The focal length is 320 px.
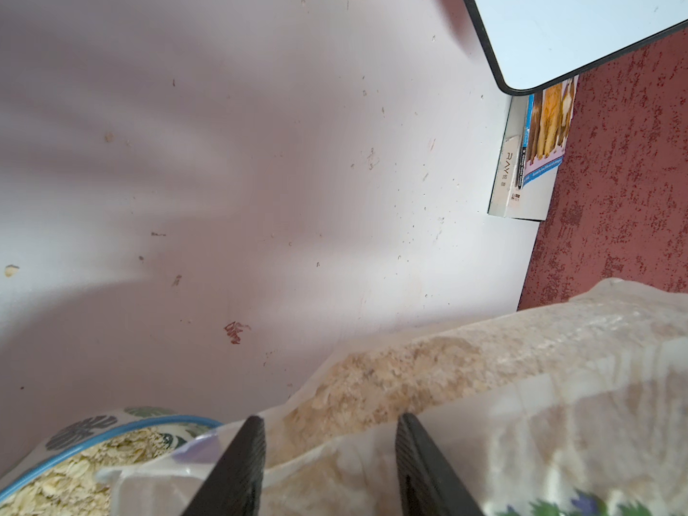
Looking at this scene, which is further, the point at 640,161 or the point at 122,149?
the point at 640,161

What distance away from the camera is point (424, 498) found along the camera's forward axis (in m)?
0.073

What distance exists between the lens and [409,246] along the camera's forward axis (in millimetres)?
314

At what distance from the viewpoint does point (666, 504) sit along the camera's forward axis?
3.49 inches

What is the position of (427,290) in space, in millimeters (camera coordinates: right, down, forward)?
(90, 32, 359)

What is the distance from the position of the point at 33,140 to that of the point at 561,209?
0.739 metres

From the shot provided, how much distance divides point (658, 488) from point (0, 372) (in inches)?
8.76

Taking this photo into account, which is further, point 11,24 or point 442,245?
point 442,245

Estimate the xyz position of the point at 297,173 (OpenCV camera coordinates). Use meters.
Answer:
(-0.030, -0.050, 0.205)

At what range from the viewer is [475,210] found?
39.7cm

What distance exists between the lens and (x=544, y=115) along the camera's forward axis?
41.3 centimetres

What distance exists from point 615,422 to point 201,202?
181 mm

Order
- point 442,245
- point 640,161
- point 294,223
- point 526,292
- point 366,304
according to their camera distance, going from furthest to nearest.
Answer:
point 526,292
point 640,161
point 442,245
point 366,304
point 294,223

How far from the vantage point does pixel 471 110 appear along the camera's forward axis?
336 millimetres

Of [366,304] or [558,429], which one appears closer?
[558,429]

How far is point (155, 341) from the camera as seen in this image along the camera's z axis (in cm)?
16.6

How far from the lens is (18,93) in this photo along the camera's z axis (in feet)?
0.362

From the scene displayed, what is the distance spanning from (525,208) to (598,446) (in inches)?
17.48

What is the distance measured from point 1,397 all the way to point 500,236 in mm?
506

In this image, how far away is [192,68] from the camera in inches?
5.82

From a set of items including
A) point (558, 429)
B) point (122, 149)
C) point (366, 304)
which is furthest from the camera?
point (366, 304)

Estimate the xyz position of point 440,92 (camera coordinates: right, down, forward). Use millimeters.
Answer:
(86, -140, 292)

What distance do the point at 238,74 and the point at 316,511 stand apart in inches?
6.94
